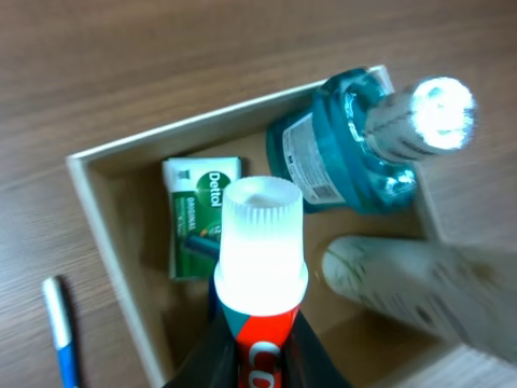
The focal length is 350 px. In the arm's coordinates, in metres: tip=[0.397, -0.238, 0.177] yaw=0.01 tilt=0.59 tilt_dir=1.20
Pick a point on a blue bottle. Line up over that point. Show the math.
Blue bottle: at (347, 144)
Going straight down, the gripper lands at: (260, 318)
Gap right in the image ≈ 0.061 m
Gap up in the image ≈ 0.066 m
Image right, in the arm's axes = (cos(yaw), sin(yaw)) = (cos(0.01), sin(0.01)) = (1.000, 0.010)
Image up, in the arm's axes = (-sin(yaw), cos(yaw)) = (-0.010, 1.000)
Move = gap right * image right + gap up * image up = 0.061 * (1.000, 0.010) + 0.066 * (-0.010, 1.000) = (0.060, 0.067) m
Target = tip + move = (0.397, -0.238) + (0.060, 0.067) = (0.457, -0.171) m
Length of the move = sqrt(0.060^2 + 0.067^2) = 0.090 m
Already lined up (within 0.02 m)? 0.090 >= 0.02, so no
